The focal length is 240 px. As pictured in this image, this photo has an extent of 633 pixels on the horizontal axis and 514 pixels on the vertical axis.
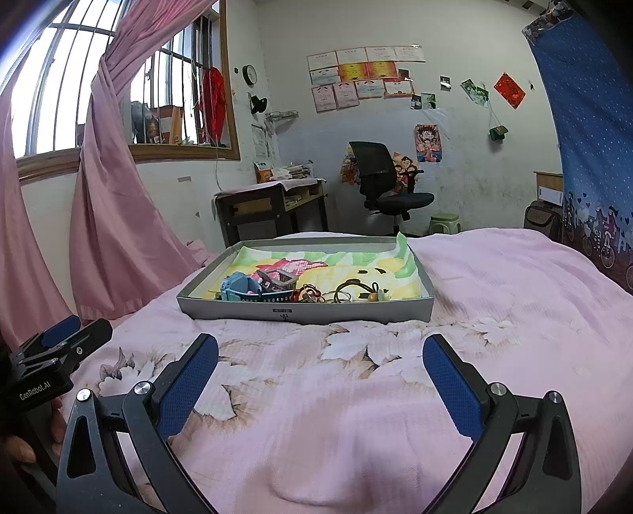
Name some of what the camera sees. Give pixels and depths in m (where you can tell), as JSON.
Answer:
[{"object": "blue plastic basket", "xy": [245, 291]}, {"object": "shallow grey tray", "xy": [305, 312], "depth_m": 0.279}]

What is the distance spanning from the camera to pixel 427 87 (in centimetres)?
163.7

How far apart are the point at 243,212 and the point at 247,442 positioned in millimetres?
1219

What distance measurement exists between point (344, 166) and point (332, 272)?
1932 mm

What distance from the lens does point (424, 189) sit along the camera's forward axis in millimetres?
2007

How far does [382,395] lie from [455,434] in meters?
0.07

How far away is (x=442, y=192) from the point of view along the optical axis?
6.474 ft

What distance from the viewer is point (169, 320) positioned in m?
0.29

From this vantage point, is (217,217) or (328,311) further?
(217,217)

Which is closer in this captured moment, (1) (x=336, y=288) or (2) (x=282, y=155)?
(1) (x=336, y=288)

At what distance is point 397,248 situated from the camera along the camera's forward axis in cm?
47.0

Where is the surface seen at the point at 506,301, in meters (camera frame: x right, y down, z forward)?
(0.261, 0.049, 0.259)

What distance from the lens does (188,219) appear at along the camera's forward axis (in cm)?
99.2

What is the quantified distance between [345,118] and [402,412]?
2321 mm

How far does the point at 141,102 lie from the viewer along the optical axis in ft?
2.17

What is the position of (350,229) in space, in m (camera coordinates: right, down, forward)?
(0.304, -0.352, 2.292)

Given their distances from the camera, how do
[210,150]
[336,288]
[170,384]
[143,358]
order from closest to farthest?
1. [170,384]
2. [143,358]
3. [336,288]
4. [210,150]

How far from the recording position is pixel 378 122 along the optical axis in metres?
1.89
